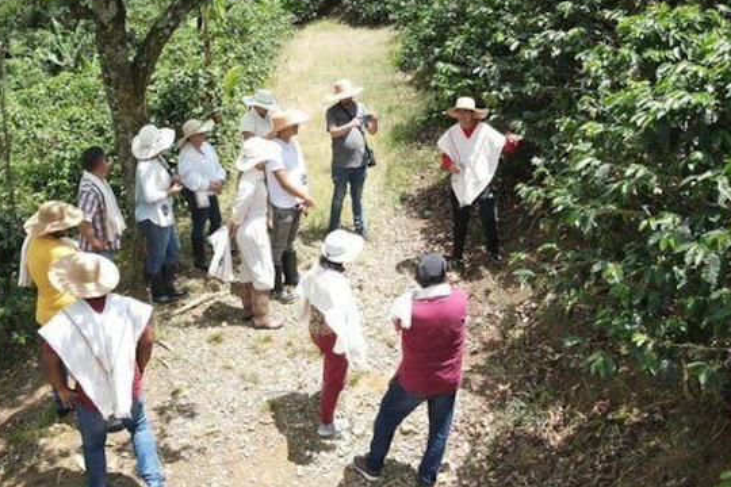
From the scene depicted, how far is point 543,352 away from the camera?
6.69m

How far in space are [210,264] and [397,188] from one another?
3466 millimetres

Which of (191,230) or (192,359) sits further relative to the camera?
(191,230)

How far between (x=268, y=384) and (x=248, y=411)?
0.38 metres

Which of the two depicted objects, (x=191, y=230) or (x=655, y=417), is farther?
(x=191, y=230)

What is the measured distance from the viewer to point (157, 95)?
10.6 meters

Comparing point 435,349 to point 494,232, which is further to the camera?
point 494,232

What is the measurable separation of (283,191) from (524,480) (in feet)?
10.8

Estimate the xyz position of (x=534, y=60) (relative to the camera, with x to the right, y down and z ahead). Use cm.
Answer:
(181, -199, 817)

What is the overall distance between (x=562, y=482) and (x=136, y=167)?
16.1ft

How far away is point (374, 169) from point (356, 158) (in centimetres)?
266

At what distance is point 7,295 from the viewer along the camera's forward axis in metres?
7.19

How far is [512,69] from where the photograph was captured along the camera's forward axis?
27.5 feet

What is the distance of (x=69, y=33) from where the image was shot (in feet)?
74.4

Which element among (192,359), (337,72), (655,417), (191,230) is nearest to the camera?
(655,417)

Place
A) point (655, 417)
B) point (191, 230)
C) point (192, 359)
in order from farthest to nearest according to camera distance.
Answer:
point (191, 230) → point (192, 359) → point (655, 417)

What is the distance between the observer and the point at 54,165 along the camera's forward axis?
902cm

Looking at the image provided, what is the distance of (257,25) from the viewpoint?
59.7 feet

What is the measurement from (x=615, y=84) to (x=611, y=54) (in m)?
0.25

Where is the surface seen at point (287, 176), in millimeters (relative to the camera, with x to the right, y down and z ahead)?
(-741, -633, 6869)

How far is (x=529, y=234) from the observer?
27.2 feet

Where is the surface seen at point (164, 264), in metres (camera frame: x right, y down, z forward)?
(-2.10, 0.22, 7.47)

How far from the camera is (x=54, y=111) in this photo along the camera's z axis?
39.2ft
